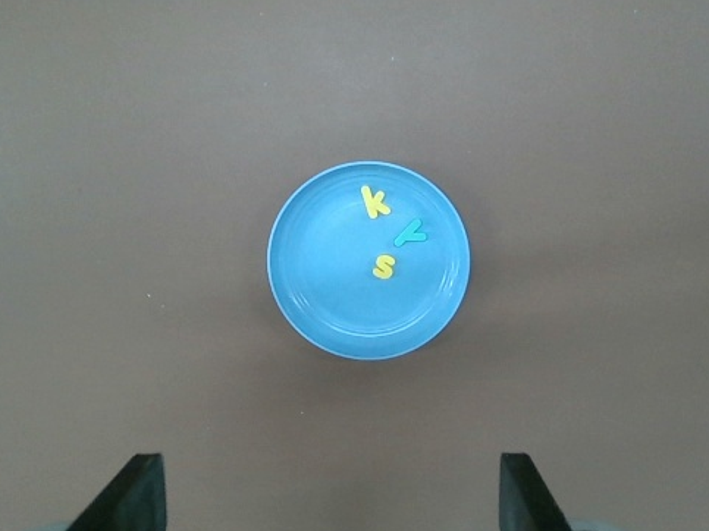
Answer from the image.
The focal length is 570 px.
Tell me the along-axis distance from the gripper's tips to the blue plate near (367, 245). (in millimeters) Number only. 409
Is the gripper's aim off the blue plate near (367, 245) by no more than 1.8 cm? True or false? false
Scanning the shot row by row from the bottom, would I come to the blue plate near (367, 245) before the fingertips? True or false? false
